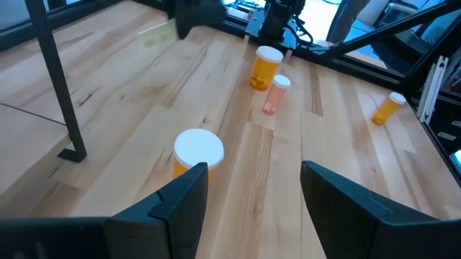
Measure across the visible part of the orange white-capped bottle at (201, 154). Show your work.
Real span ~ 4.5 cm
Endpoints: (173, 151), (223, 157)
Span in pixels = sqrt((223 - 173)**2 + (157 - 151)**2) = 50 px
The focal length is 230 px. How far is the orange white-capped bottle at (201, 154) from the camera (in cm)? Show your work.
Distance from the camera = focal length * real span / span in pixels = 230 * 4.5 / 50 = 20.7 cm
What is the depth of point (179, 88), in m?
0.370
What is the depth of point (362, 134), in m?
0.409
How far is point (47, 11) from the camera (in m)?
0.399
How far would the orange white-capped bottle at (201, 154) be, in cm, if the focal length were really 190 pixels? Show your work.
Distance from the camera = focal length * real span / span in pixels = 190 * 4.5 / 50 = 17.1 cm
